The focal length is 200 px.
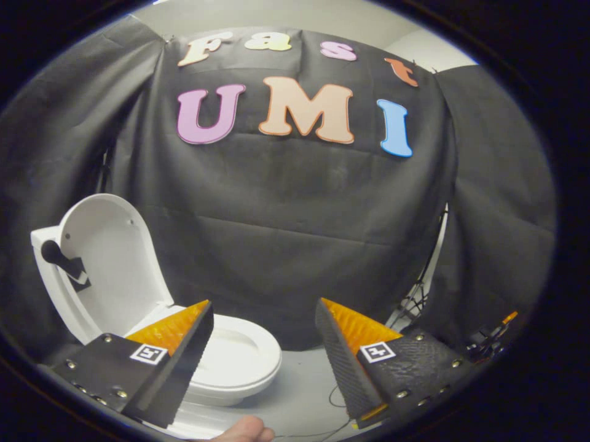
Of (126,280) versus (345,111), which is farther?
(345,111)

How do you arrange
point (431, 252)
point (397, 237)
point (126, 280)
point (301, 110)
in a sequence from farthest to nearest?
point (431, 252) > point (397, 237) > point (301, 110) > point (126, 280)

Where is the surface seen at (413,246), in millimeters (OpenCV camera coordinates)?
(539, 122, 787)

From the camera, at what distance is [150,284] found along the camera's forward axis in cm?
51.7

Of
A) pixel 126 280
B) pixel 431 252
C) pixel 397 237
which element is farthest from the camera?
pixel 431 252

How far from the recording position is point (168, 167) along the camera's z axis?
0.692 m

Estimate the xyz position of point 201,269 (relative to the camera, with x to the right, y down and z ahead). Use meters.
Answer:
(-0.388, 0.237, 0.761)

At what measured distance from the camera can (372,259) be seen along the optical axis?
761 mm

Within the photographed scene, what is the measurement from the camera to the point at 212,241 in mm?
739

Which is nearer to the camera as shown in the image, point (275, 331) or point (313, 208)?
point (313, 208)

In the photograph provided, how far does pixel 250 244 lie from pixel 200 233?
0.213 meters

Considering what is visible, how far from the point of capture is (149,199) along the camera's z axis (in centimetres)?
70.6

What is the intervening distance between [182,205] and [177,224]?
9.7cm

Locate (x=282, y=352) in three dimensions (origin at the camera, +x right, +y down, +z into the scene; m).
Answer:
(-0.037, 0.750, 0.805)

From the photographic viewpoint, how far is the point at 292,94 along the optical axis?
2.054 ft

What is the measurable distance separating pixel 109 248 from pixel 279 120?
73.5 centimetres

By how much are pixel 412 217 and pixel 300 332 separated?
2.527 feet

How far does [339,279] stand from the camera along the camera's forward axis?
767mm

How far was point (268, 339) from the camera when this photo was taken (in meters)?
0.467

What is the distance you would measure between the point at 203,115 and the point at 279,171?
1.417 feet

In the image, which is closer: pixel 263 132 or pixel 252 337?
pixel 252 337

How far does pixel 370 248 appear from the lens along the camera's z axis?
2.462 feet

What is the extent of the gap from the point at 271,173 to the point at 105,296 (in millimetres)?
708
